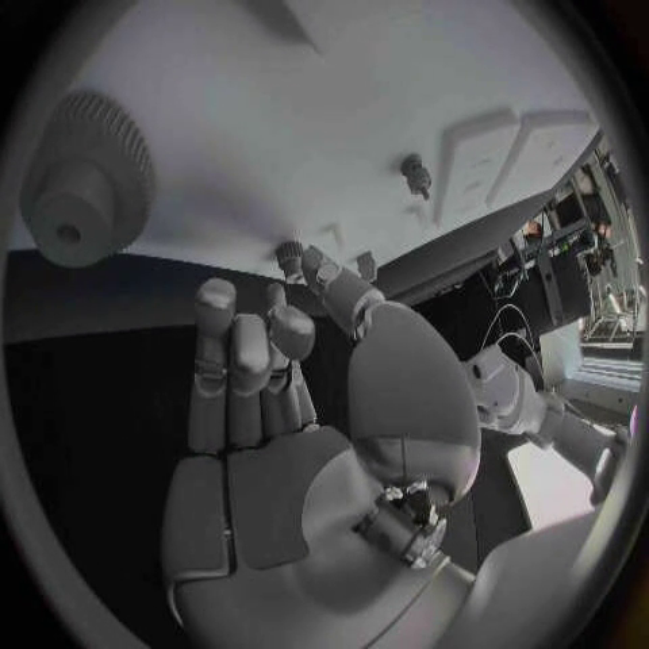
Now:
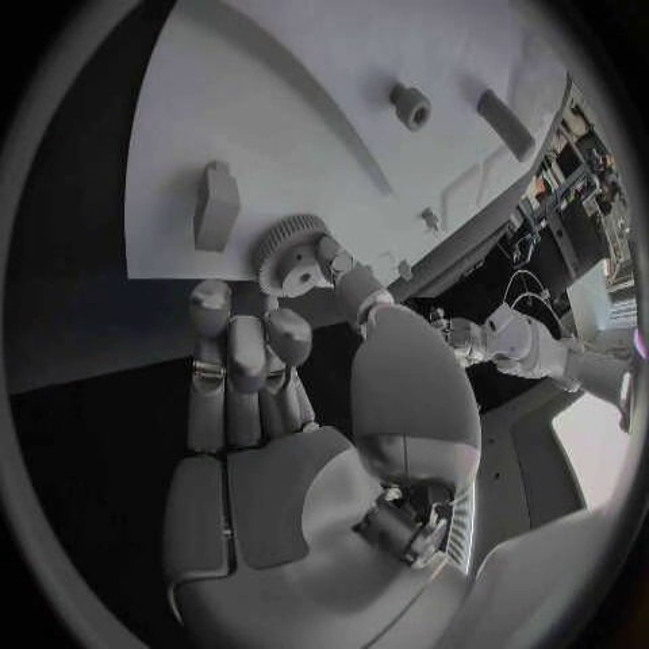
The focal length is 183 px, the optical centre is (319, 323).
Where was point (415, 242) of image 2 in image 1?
[388, 227]
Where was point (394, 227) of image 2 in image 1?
[340, 173]
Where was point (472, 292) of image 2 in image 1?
[445, 311]
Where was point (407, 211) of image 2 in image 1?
[369, 139]
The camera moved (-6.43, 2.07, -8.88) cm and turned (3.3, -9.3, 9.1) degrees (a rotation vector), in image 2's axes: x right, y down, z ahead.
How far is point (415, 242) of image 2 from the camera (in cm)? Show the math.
In image 1: (388, 227)
Lens distortion: too large to triangulate
Estimated depth ≈ 23.3 cm
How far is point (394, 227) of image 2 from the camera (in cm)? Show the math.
In image 1: (340, 173)
Lens distortion: too large to triangulate
Estimated depth ≈ 17.3 cm
